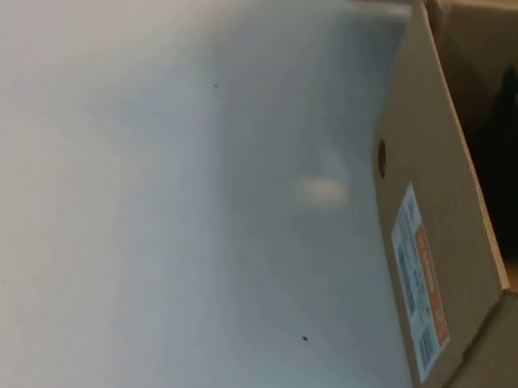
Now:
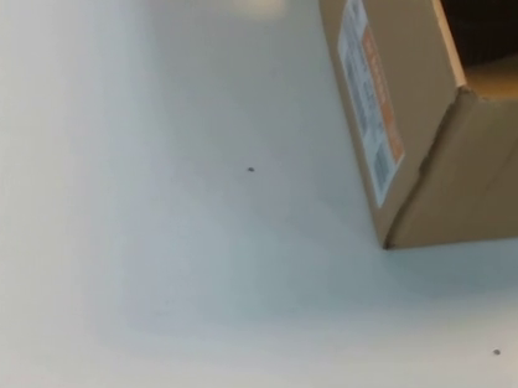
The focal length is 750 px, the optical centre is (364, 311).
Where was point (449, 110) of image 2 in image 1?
[493, 308]
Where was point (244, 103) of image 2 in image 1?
[304, 279]
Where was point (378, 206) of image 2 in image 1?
[421, 381]
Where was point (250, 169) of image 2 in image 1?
[304, 337]
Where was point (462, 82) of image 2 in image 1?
[507, 285]
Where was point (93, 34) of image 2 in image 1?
[177, 213]
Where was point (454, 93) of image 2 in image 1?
[498, 294]
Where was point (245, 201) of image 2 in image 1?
[298, 368]
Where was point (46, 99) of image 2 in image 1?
[130, 268]
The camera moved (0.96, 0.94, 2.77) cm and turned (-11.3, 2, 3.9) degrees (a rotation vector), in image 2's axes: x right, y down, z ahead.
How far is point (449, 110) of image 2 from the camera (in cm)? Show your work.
In image 1: (493, 308)
Lens distortion: small
Corrected for the turn = (493, 308) rotated by (11.3, -2, -3.9) degrees = (463, 150)
Disparity in y = 150 - 110 = 40 px
Pixels from centre = 150 - 311 = -161 px
Depth = (focal length × move down - pixels from centre × move ahead) / disparity = (750 × 0.94 - (-161) × 2.77) / 40 = (705 - (-445.97)) / 40 = 1150.97 / 40 = 28.8 cm
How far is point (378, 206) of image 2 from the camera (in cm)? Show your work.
In image 1: (421, 381)
Lens distortion: small
Corrected for the turn = (421, 381) rotated by (11.3, -2, -3.9) degrees = (394, 230)
Disparity in y = 230 - 206 = 24 px
Pixels from centre = 230 - 311 = -81 px
Depth = (focal length × move down - pixels from centre × move ahead) / disparity = (750 × 0.94 - (-81) × 2.77) / 24 = (705 - (-224.37)) / 24 = 929.37 / 24 = 38.7 cm
